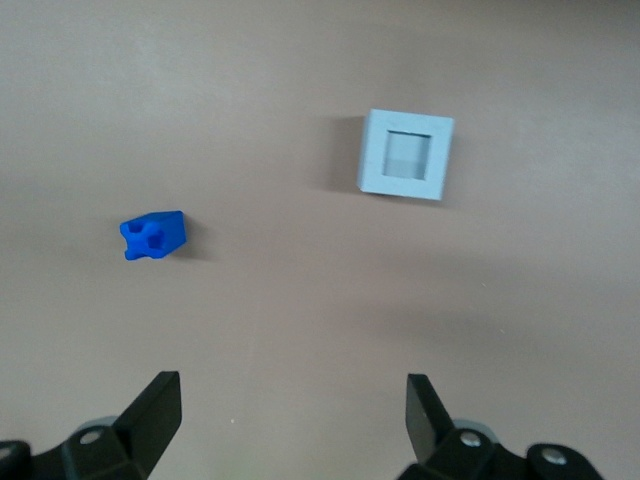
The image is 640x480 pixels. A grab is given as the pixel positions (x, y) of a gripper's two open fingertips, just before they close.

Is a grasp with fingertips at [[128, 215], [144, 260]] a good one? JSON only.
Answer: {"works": true}

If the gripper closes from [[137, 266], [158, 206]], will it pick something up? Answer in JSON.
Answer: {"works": true}

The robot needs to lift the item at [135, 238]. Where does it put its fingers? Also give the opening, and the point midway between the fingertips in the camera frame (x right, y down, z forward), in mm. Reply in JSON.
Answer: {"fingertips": [[125, 217], [175, 253]], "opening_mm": 73, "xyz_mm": [-214, -6, 474]}

